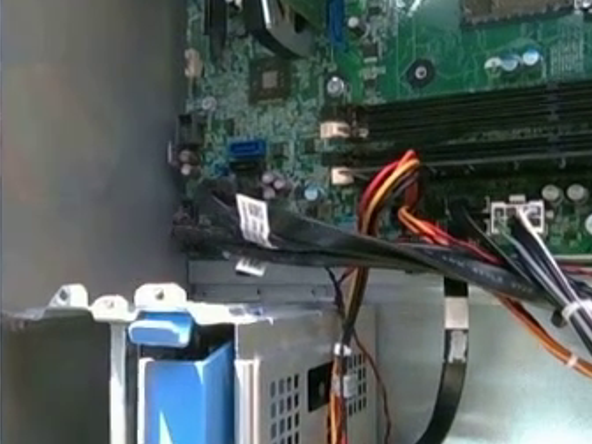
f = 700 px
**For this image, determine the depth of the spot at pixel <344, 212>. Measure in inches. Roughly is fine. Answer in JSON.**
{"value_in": 13}

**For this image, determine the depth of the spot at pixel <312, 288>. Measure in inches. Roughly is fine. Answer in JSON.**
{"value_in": 13}

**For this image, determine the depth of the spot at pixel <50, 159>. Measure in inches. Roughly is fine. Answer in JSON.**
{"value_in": 10}

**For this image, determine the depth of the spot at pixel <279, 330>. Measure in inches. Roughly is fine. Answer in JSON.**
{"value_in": 9}

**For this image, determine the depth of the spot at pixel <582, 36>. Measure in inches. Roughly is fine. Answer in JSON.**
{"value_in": 12}

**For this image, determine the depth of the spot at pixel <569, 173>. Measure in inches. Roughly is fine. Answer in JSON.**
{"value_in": 11}

